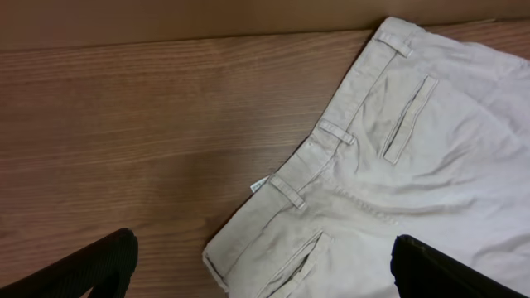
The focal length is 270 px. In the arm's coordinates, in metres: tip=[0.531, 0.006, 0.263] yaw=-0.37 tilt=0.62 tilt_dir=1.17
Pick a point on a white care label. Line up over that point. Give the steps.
White care label: pixel (257, 185)
Spot straight below the gripper: (260, 206)
Gap right in the picture ≈ -0.005 m
Gap up in the picture ≈ 0.028 m
Picture right, in the arm's axes = (cos(yaw), sin(yaw)) = (cos(-0.37), sin(-0.37)) = (0.932, -0.362)
Picture up, in the arm's axes = (-sin(yaw), cos(yaw)) = (0.362, 0.932)
Move = gap right × picture right + gap up × picture up = -0.005 × (0.932, -0.362) + 0.028 × (0.362, 0.932) = (0.005, 0.028) m
New position = tip + move = (0.531, 0.006) + (0.005, 0.028) = (0.536, 0.034) m
Length of the move = √(0.005² + 0.028²) = 0.028 m
Lined up before moving (within 0.02 m)? 0.028 ≥ 0.02, so no
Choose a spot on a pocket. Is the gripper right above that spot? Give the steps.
Pocket: pixel (398, 137)
Spot straight below the gripper: (260, 206)
Gap right in the picture ≈ 0.192 m
Gap up in the picture ≈ 0.097 m
Picture right, in the arm's axes = (cos(yaw), sin(yaw)) = (cos(-0.37), sin(-0.37)) = (0.932, -0.362)
Picture up, in the arm's axes = (-sin(yaw), cos(yaw)) = (0.362, 0.932)
Move = gap right × picture right + gap up × picture up = 0.192 × (0.932, -0.362) + 0.097 × (0.362, 0.932) = (0.214, 0.021) m
New position = tip + move = (0.531, 0.006) + (0.214, 0.021) = (0.745, 0.027) m
Length of the move = √(0.214² + 0.021²) = 0.215 m
Lined up (within 0.02 m)? 0.215 ≥ 0.02, so no
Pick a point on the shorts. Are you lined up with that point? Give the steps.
Shorts: pixel (407, 165)
Spot straight below the gripper: (260, 206)
Gap right in the picture ≈ 0.202 m
Gap up in the picture ≈ 0.059 m
Picture right, in the arm's axes = (cos(yaw), sin(yaw)) = (cos(-0.37), sin(-0.37)) = (0.932, -0.362)
Picture up, in the arm's axes = (-sin(yaw), cos(yaw)) = (0.362, 0.932)
Move = gap right × picture right + gap up × picture up = 0.202 × (0.932, -0.362) + 0.059 × (0.362, 0.932) = (0.210, -0.018) m
New position = tip + move = (0.531, 0.006) + (0.210, -0.018) = (0.741, -0.012) m
Length of the move = √(0.210² + (-0.018)²) = 0.211 m
Lined up (within 0.02 m)? 0.211 ≥ 0.02, so no
